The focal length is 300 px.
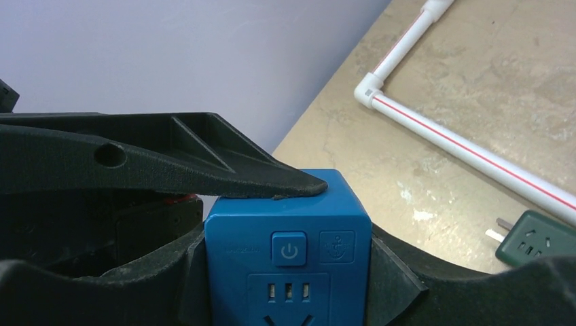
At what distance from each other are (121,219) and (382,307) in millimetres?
117

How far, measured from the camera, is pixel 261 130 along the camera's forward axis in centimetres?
62.3

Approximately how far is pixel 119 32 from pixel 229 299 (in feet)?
1.517

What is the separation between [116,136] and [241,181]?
0.185ft

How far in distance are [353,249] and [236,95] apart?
505mm

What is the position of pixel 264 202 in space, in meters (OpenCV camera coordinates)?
(-0.011, 0.013, 0.108)

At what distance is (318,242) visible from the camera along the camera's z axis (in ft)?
0.319

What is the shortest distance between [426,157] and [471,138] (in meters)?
0.061

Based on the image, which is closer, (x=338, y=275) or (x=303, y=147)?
(x=338, y=275)

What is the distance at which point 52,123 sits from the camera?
101mm

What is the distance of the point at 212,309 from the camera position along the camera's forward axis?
0.340 ft

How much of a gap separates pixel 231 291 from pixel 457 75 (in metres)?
0.453

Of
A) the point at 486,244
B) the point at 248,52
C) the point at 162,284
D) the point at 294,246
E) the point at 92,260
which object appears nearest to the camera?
the point at 162,284

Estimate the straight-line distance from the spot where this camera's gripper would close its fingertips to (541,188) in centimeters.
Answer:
29.4

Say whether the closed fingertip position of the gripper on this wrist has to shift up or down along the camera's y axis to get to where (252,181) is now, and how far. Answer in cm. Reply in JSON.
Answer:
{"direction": "up", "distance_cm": 2.1}

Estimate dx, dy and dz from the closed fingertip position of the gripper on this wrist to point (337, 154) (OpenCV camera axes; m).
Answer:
(0.079, -0.048, 0.368)

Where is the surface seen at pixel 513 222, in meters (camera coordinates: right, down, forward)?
(0.244, 0.061, 0.323)

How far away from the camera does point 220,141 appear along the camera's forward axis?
0.152 metres

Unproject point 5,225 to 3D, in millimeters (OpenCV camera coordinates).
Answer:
(-100, 20, 102)

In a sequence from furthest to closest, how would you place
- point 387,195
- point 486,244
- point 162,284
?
point 387,195 → point 486,244 → point 162,284

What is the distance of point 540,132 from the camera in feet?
1.104

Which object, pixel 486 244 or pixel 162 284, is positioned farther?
pixel 486 244

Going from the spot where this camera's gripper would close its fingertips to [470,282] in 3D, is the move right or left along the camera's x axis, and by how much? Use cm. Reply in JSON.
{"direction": "right", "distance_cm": 3.2}

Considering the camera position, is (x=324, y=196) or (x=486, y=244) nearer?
(x=324, y=196)

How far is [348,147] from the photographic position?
507 mm

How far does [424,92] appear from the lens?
450 mm

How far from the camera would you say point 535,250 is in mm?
258
